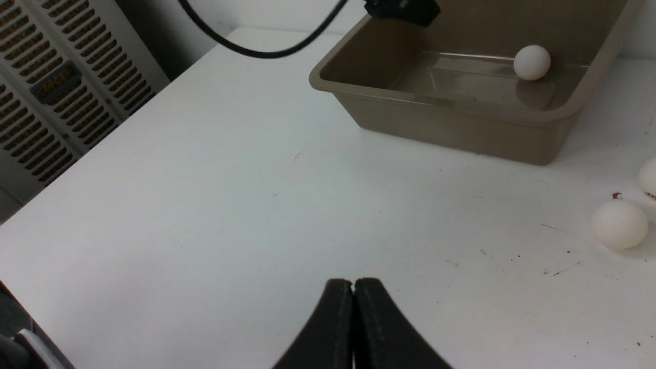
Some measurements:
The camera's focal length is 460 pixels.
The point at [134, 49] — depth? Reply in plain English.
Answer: Measured from the camera, the point at [134, 49] is 1.081 metres away.
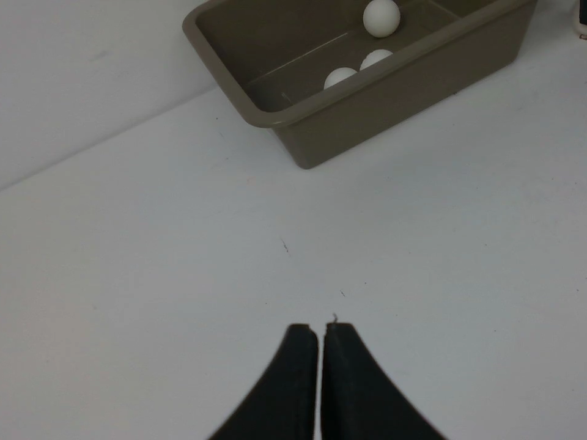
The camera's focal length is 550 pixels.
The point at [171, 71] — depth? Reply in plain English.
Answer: Measured from the camera, the point at [171, 71] is 0.601 metres away.
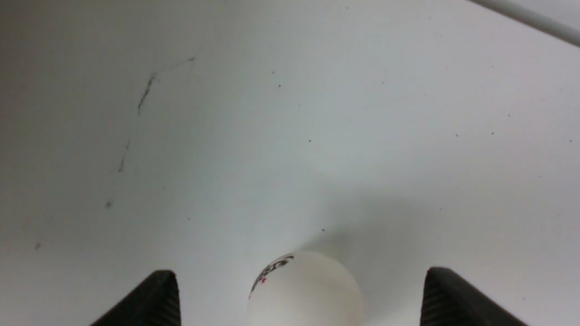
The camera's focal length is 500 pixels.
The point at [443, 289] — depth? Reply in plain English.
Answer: Measured from the camera, the point at [443, 289] is 0.103 metres away.
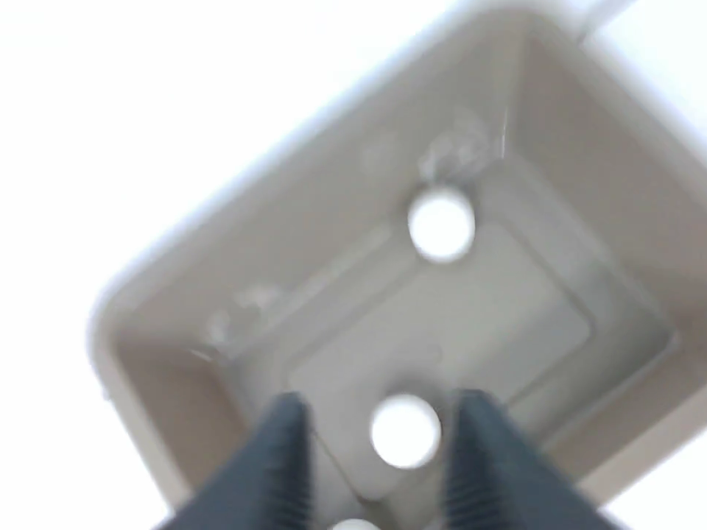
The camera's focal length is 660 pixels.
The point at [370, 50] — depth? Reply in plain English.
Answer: Measured from the camera, the point at [370, 50] is 0.445 metres away.
